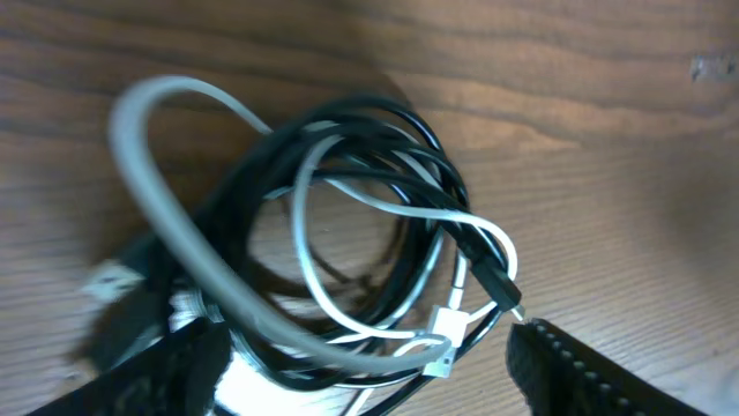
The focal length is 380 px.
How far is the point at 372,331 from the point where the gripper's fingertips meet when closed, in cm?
4.4

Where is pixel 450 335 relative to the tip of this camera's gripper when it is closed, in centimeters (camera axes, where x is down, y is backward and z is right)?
(1.3, -4.4, 3.0)

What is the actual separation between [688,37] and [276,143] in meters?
0.26

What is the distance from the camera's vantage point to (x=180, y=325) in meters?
0.13

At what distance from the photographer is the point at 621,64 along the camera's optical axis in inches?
8.03

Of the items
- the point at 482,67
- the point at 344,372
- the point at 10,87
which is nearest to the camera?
the point at 10,87

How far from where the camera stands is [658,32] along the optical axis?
213 mm

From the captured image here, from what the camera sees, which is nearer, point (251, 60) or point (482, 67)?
point (251, 60)

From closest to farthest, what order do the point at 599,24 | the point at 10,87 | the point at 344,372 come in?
1. the point at 10,87
2. the point at 344,372
3. the point at 599,24

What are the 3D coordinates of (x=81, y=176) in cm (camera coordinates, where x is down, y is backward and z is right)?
(-1.0, -11.5, -9.0)

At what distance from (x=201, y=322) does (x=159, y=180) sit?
0.187ft

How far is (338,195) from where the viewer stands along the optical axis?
0.15m

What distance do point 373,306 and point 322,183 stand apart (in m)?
0.06

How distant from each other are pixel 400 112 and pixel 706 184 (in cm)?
24.2

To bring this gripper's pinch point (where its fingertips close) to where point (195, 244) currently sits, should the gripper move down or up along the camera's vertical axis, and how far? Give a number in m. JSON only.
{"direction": "up", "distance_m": 0.023}

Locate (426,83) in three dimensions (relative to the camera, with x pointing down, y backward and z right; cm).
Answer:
(-5.3, -15.8, 2.3)

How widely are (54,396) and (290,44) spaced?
140 millimetres

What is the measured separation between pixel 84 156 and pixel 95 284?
41 millimetres

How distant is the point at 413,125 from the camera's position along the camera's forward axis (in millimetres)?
143

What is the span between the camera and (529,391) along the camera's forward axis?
9.4cm

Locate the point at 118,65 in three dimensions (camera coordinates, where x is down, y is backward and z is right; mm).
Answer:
(-45, -115, -79)

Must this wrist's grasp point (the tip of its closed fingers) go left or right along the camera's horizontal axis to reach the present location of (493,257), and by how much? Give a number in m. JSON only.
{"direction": "right", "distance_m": 0.045}

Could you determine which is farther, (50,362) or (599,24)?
(599,24)

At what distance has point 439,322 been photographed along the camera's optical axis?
138 millimetres

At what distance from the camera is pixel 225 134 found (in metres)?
0.13

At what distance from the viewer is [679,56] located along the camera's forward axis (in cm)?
22.2

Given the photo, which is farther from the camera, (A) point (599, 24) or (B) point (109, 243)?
(A) point (599, 24)
